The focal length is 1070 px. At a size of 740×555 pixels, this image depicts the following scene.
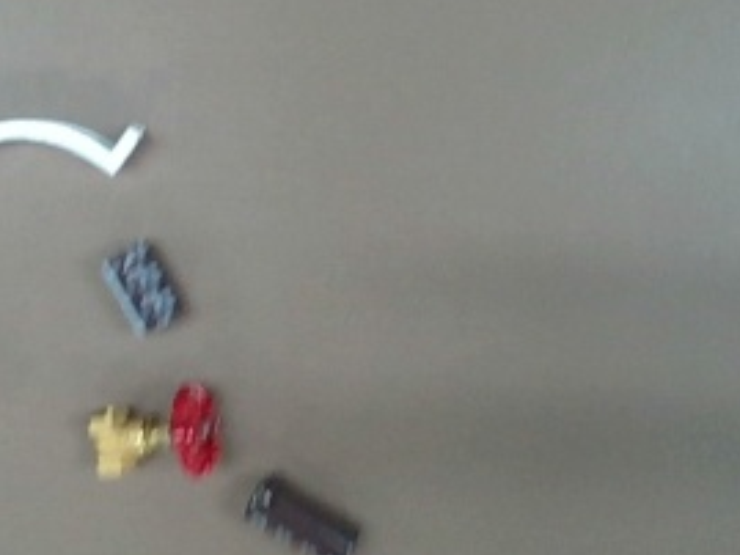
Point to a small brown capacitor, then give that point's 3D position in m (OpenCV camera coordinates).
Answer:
(303, 523), at (-0.039, 0.141, 0.616)

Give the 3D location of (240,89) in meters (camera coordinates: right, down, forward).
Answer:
(-0.074, -0.108, 0.605)

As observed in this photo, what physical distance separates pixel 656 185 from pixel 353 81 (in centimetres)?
18.1

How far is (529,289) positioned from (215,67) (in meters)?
0.22

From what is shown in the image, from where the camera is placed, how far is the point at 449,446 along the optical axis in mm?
643

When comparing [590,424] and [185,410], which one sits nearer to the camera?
[185,410]

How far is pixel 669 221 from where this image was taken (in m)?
0.64

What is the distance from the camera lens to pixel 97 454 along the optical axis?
0.62 m

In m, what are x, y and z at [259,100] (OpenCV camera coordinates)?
(-0.063, -0.101, 0.607)

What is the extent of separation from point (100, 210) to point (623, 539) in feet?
1.19

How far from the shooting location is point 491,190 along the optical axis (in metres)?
0.63

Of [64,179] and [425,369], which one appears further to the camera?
[425,369]

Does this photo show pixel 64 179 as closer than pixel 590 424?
Yes

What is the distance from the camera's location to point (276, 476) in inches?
24.92

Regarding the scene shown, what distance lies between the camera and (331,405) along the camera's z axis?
632 mm

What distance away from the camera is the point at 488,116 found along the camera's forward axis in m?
0.62

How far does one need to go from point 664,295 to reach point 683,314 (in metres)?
0.02

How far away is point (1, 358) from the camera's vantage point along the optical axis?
0.60 meters
